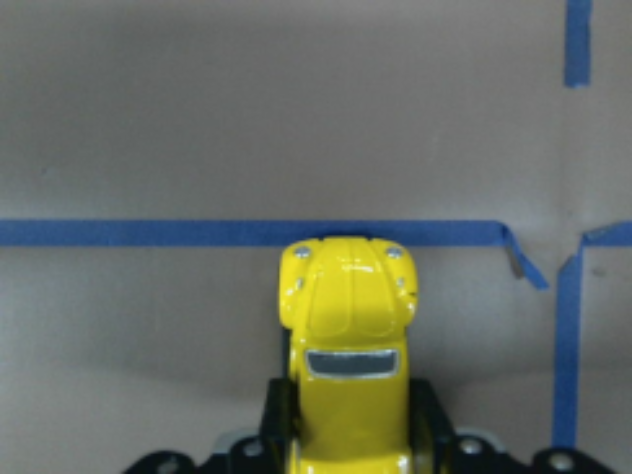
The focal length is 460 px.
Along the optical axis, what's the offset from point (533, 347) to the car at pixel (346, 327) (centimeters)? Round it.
roughly -4 cm
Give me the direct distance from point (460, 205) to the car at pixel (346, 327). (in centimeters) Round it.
roughly 7 cm
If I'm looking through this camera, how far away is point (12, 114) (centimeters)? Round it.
roughly 17 cm
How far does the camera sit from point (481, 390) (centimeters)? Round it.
roughly 18 cm
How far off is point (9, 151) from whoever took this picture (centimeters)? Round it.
roughly 17 cm
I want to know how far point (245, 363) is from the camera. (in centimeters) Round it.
roughly 18 cm
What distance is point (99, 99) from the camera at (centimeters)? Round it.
roughly 17 cm
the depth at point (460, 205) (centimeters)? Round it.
roughly 18 cm
